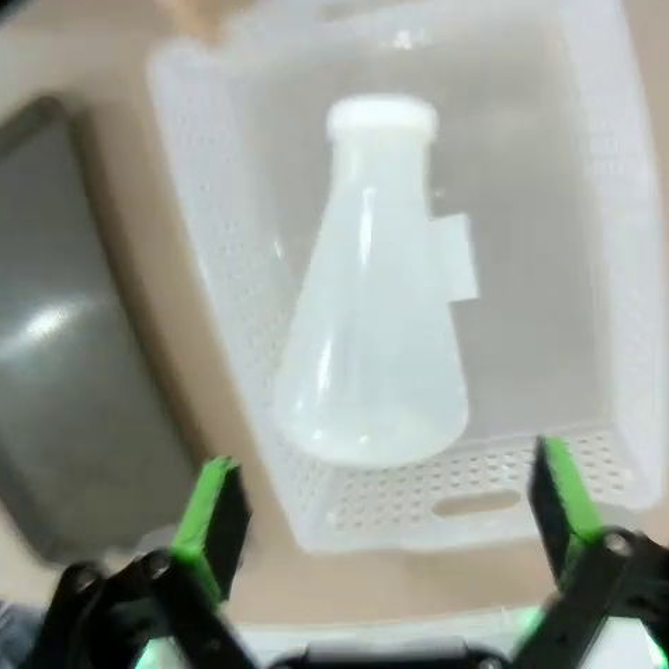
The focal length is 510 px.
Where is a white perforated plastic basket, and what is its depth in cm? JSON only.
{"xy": [529, 79], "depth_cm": 24.8}
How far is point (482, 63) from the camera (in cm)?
24.8
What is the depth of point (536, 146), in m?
0.261
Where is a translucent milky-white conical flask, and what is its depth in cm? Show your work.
Position in the image: (370, 381)
Endpoints: (371, 96), (371, 467)
Apparent size = 467 − 96 = 371 px
True size ≈ 18.2 cm
Depth = focal length × true size / apparent size = 510 × 18.2 / 371 = 25.0 cm
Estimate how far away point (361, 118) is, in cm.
22.5
